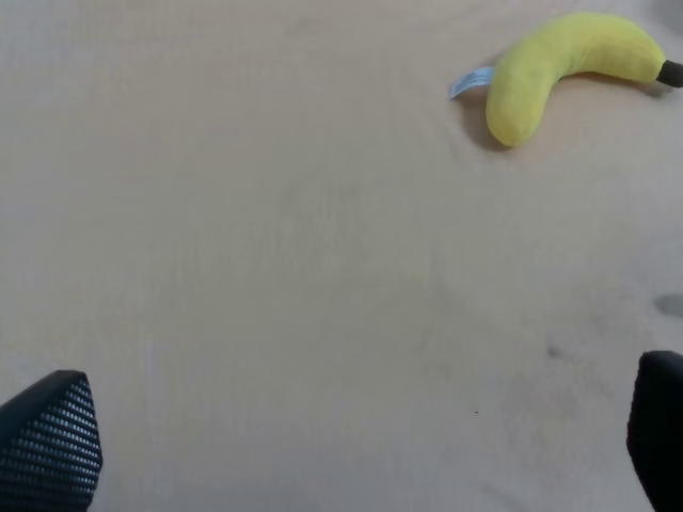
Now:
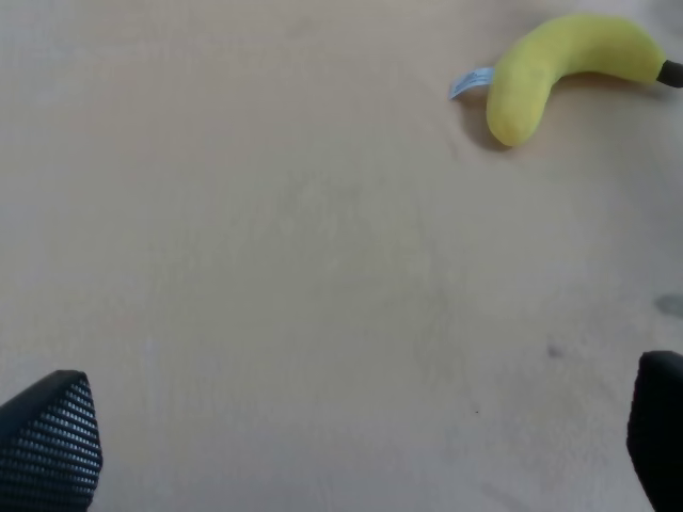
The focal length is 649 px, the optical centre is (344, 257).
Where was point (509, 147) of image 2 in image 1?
[509, 148]
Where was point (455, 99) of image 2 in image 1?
[454, 99]
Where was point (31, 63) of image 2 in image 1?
[31, 63]
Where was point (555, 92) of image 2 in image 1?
[555, 92]
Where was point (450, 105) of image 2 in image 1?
[450, 105]
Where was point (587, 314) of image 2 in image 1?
[587, 314]
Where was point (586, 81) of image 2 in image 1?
[586, 81]
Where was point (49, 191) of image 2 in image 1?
[49, 191]
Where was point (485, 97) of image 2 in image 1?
[484, 97]
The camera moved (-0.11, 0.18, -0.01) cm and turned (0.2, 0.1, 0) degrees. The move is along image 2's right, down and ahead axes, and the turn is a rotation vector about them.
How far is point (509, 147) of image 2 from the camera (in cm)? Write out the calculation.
In image 1: (509, 148)
Lens distortion: small
Without the rotation = (509, 148) rotated by (-0.2, -0.1, 0) degrees = (508, 150)
Disparity in y = 150 − 147 = 3 px, too small to triangulate
Depth ≈ 49.9 cm
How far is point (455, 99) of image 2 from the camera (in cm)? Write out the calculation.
In image 1: (454, 99)
Lens distortion: small
Without the rotation = (454, 99) rotated by (-0.2, -0.1, 0) degrees = (453, 101)
Disparity in x = 453 − 455 = -2 px, too small to triangulate
Depth ≈ 52.7 cm
